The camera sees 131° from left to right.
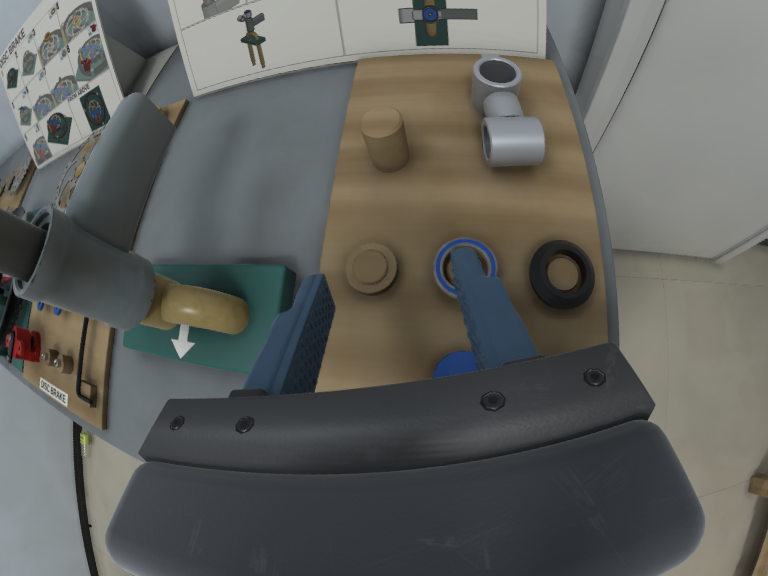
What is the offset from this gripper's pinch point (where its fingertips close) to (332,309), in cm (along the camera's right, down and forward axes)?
(-2.7, 1.3, 0.2)

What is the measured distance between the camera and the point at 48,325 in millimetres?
294

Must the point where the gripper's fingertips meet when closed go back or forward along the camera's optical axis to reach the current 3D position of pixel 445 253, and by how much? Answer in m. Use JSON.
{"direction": "forward", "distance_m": 0.057}

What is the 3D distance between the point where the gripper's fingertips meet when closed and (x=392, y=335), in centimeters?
7.3

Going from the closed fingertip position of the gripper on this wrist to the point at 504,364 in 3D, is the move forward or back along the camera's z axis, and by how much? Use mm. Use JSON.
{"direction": "back", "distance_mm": 74}

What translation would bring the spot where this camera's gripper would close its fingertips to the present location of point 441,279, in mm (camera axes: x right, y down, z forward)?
(33, -2, 53)

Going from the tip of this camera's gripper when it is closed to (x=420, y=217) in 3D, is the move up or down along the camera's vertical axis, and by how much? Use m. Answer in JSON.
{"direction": "up", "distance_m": 0.046}

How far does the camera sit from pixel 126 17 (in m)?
0.34

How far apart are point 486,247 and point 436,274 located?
0.121ft

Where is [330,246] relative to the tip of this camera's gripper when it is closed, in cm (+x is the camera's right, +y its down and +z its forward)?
(-4.2, -2.7, 8.8)

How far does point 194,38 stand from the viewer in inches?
11.10

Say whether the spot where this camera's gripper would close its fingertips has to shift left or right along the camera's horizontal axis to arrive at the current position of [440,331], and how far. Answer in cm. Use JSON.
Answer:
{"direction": "right", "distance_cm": 3.3}

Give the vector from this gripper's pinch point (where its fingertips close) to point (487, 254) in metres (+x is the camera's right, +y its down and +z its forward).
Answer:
(0.062, -0.018, 0.052)

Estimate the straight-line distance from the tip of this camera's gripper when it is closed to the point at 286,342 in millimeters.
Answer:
61

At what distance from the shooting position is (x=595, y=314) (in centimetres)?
19.6

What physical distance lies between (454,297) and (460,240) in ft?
0.12

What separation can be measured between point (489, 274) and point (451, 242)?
0.104ft

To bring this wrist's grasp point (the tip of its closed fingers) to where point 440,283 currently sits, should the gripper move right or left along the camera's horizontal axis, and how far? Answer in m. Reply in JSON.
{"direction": "right", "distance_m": 0.032}

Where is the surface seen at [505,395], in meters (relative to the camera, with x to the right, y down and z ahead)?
(0.022, 0.020, 0.057)

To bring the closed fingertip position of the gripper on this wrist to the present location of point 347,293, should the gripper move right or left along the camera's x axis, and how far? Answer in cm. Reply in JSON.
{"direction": "left", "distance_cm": 2.8}
